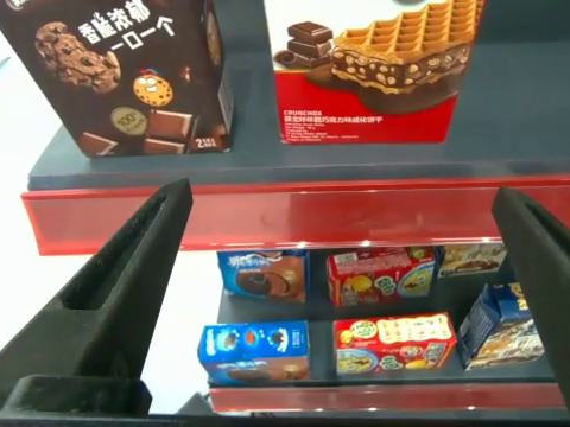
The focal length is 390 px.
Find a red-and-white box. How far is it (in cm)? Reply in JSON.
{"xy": [371, 55], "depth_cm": 18.5}
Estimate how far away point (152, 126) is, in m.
0.21
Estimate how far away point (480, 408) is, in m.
0.53
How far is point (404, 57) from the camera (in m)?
0.19
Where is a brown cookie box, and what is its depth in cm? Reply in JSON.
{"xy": [95, 46], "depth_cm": 17.6}
